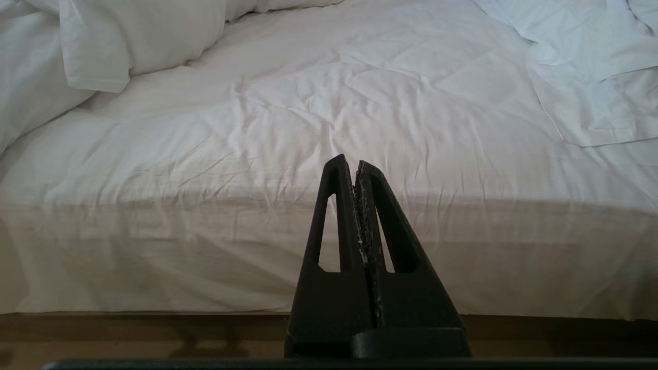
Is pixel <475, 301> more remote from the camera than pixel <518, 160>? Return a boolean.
true
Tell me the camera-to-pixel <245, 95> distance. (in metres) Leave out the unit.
0.511
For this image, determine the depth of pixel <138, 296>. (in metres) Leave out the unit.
0.493
